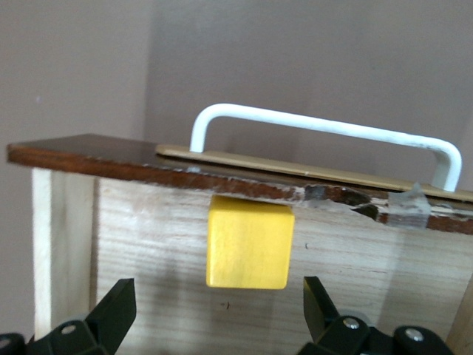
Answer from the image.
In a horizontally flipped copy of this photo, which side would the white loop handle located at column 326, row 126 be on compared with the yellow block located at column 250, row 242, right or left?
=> Left
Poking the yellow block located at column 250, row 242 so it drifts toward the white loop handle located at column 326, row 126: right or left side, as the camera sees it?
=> Left
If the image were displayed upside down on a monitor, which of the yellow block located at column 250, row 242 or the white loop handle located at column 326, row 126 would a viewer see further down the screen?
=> The white loop handle
